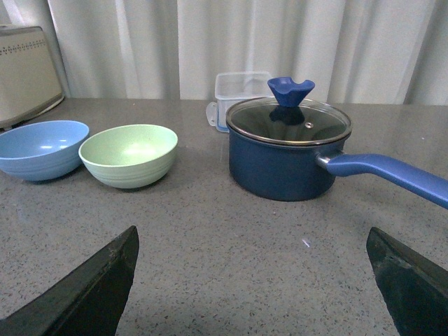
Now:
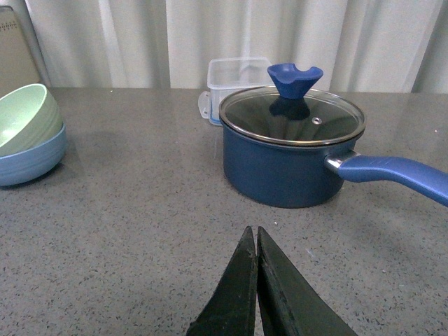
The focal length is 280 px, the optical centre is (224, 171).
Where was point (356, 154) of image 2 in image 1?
[343, 153]
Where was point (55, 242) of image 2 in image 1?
[86, 226]
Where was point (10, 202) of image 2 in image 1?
[44, 194]
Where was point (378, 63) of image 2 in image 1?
[371, 77]
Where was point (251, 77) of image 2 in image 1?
[254, 89]
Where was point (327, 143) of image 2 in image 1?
[317, 143]
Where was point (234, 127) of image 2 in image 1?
[239, 130]
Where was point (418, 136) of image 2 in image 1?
[406, 143]
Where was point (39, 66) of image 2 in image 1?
[61, 78]
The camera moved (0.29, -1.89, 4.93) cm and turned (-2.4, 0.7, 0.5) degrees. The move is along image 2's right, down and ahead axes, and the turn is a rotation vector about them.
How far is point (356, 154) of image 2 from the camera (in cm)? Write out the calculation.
Same point in image 1: (343, 153)
Lens distortion: small
Without the rotation = (343, 153) rotated by (2.4, -0.7, -0.5) degrees = (339, 140)
Parallax in x = 339 - 356 = -17 px
Pixels from centre = 339 - 224 = 115 px
Depth = (focal length × move right - pixels from centre × move ahead) / parallax = (280 × 0.29 - 115 × 4.93) / (-17) = (81.2 - 566.95) / (-17) = -485.75 / (-17) = 28.6 cm
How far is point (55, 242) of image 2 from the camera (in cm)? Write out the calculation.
Same point in image 1: (86, 226)
Lens distortion: small
Without the rotation = (86, 226) rotated by (2.4, -0.7, -0.5) degrees = (83, 215)
Parallax in x = 83 - 55 = 28 px
Pixels from centre = 83 - 224 = -141 px
Depth = (focal length × move right - pixels from centre × move ahead) / parallax = (280 × 0.29 - (-141) × 4.93) / 28 = (81.2 - (-695.13)) / 28 = 776.33 / 28 = 27.7 cm
